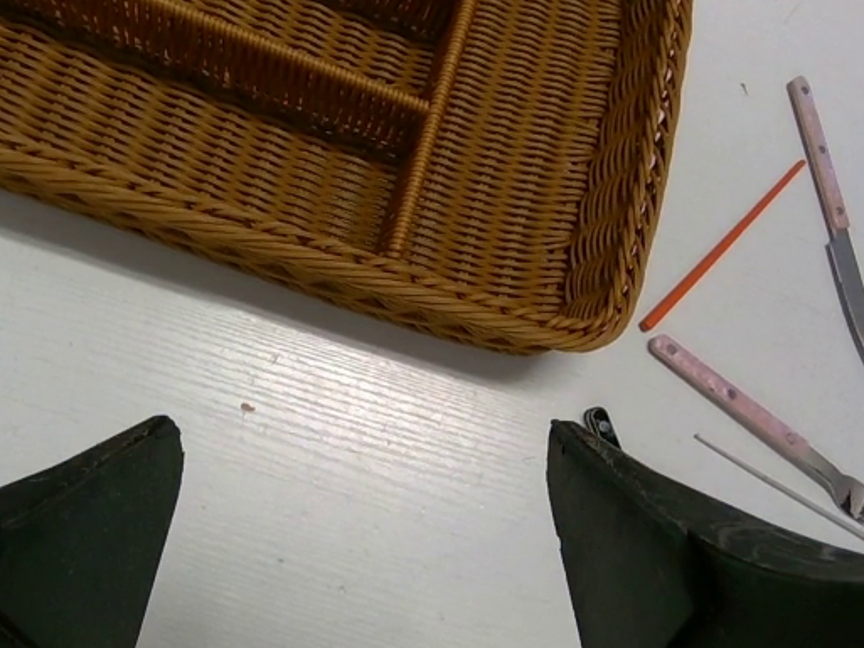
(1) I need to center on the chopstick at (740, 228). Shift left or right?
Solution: Right.
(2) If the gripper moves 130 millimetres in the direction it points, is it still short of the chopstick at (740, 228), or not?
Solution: Yes.
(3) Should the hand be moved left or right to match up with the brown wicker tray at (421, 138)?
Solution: Right.
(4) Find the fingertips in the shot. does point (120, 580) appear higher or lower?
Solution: Lower.
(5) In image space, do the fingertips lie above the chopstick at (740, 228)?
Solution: No.
